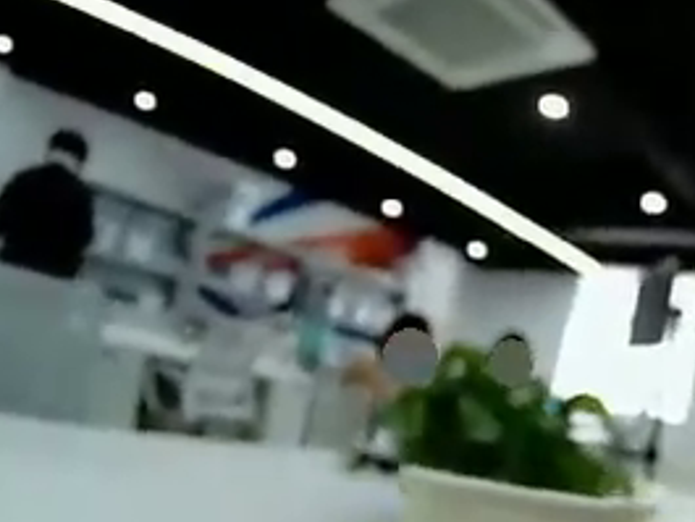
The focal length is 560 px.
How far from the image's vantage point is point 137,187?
500.2 cm

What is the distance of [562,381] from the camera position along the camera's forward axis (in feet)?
19.035

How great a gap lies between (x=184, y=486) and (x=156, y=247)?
4.589 metres

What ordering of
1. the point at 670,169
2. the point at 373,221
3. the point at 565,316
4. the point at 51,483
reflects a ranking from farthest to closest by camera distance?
the point at 373,221
the point at 565,316
the point at 670,169
the point at 51,483

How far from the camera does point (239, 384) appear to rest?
2.946 meters

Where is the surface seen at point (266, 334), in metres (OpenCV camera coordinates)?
(-0.459, 0.393, 3.089)

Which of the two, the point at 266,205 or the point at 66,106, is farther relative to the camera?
the point at 266,205

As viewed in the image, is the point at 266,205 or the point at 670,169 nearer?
the point at 670,169

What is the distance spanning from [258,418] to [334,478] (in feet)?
6.637

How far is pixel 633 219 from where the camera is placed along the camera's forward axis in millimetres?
4862

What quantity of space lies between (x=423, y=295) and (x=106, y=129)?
13.846 feet

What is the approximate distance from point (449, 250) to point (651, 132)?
13.598 feet

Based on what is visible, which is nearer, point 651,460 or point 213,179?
point 651,460

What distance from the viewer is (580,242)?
5.718 meters

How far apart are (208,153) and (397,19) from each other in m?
3.353

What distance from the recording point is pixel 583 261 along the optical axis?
5838mm

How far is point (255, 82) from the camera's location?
12.697 ft

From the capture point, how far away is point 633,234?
4.856 meters

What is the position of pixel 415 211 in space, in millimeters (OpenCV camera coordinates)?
(819, -607, 6793)

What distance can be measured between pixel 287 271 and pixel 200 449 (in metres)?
4.883

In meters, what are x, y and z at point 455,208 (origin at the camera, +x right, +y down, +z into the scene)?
(1.268, -0.633, 6.601)

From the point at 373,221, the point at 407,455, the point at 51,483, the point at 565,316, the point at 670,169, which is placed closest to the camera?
the point at 51,483

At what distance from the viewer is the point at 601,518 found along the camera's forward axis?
0.269 ft
